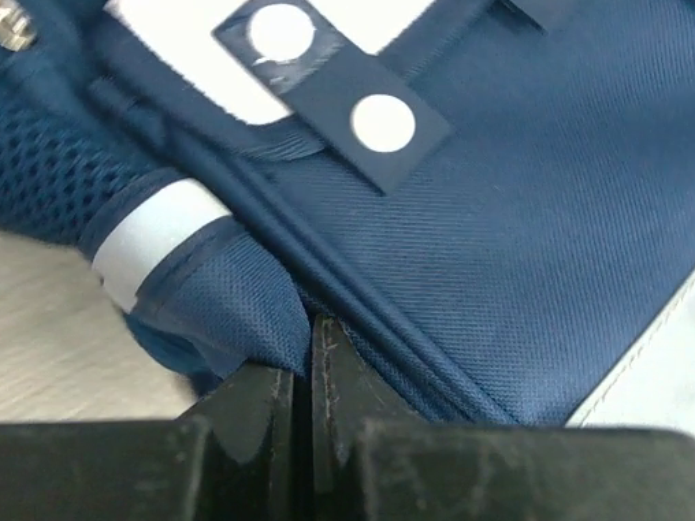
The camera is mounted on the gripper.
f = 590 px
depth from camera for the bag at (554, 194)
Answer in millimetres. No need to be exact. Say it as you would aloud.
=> One hundred seventy-one millimetres.
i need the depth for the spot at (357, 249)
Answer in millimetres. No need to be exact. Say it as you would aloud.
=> One hundred fifty-three millimetres.
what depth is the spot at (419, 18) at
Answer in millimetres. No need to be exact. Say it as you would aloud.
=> One hundred sixty-five millimetres.
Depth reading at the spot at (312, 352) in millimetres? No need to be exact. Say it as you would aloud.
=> One hundred twelve millimetres.
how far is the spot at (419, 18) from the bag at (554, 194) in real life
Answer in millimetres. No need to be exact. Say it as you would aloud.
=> Sixty-three millimetres.
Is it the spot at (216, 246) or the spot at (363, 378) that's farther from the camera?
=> The spot at (216, 246).
